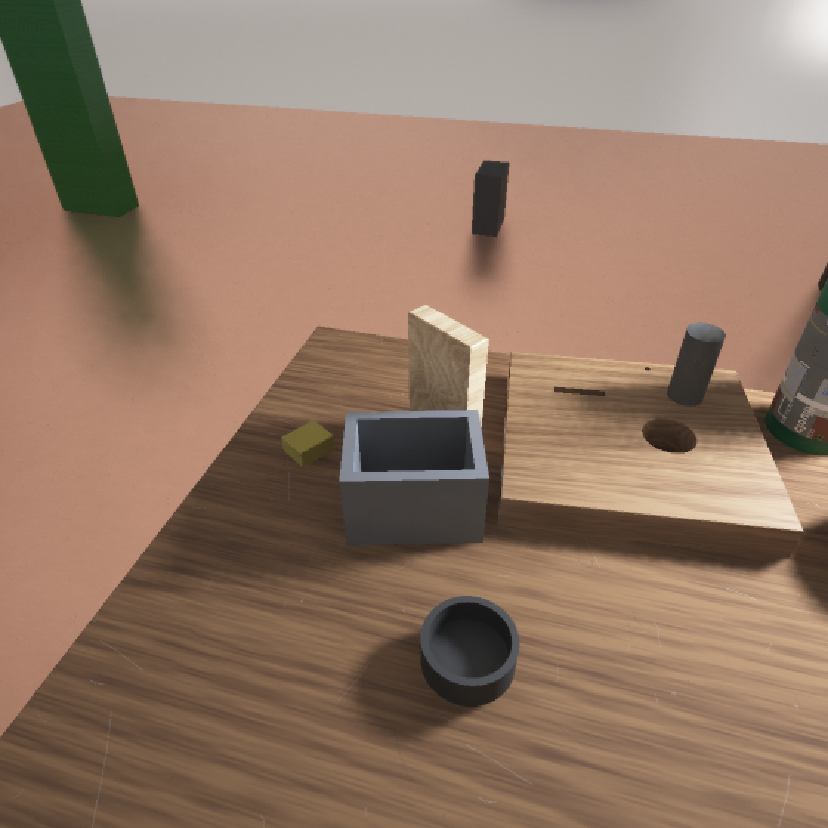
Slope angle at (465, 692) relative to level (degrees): 90
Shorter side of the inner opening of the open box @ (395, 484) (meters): 0.05
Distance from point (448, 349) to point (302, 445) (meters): 0.14
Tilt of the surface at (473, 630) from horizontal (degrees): 0
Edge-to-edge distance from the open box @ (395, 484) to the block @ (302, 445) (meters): 0.03
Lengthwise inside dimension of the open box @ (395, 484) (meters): 0.08
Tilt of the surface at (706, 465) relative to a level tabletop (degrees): 0
